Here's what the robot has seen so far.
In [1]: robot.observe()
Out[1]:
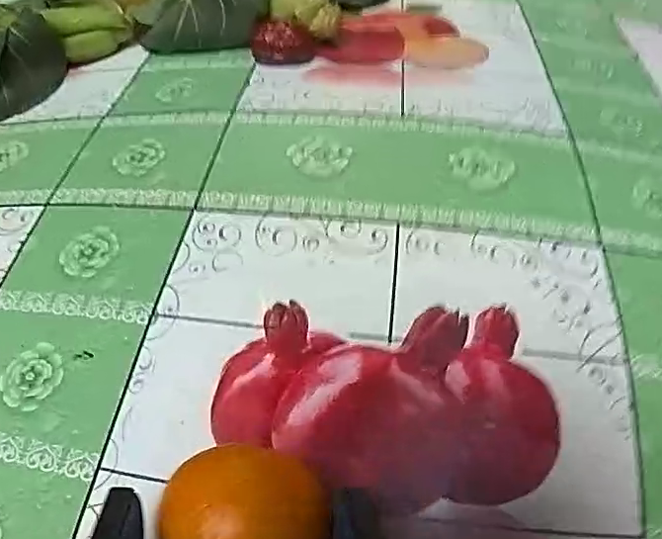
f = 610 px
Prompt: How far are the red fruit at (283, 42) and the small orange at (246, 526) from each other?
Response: 0.222 m

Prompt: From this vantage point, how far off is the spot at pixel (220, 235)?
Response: 0.193 m

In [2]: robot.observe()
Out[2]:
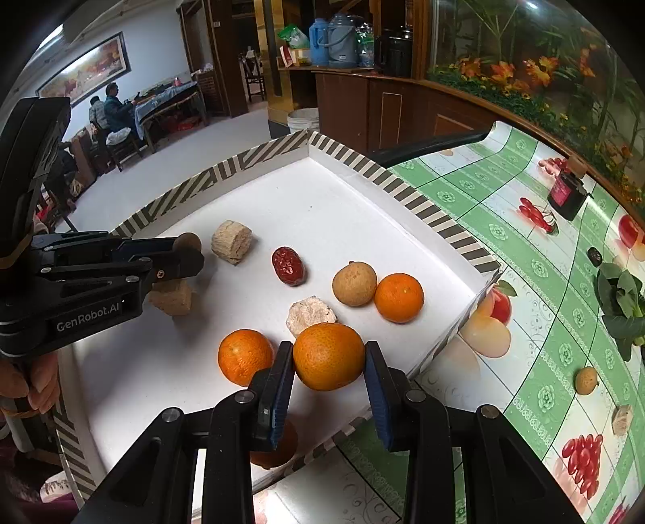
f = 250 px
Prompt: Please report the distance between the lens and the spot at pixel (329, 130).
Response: 1.357 m

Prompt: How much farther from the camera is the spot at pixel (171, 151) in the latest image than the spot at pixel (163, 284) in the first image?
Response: 2.094 m

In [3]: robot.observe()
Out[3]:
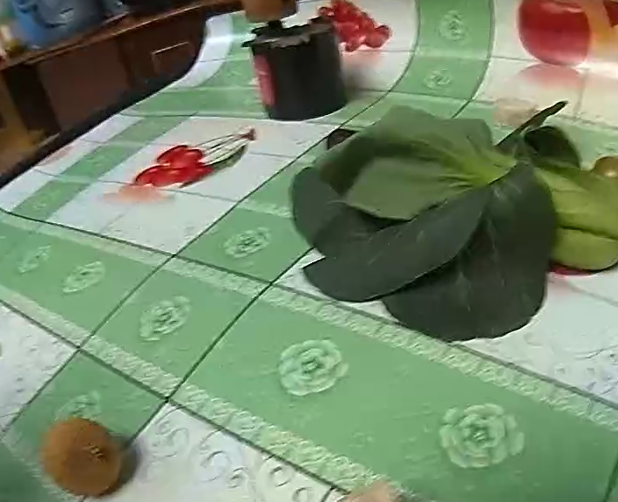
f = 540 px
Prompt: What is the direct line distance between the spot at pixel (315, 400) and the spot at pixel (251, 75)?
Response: 0.363 m

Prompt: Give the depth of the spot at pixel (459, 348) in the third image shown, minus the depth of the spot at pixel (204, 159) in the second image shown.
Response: -1.796 m

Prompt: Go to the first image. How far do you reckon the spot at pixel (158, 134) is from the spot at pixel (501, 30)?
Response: 0.185 m

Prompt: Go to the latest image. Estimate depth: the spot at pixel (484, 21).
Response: 0.342 m

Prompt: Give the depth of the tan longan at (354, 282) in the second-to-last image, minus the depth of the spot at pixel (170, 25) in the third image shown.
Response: -1.137 m

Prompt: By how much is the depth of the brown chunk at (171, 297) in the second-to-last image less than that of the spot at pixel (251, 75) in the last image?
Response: 0.313 m

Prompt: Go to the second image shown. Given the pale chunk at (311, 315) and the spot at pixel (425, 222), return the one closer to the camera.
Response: the pale chunk at (311, 315)

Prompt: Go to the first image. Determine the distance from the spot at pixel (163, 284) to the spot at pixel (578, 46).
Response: 0.245 m

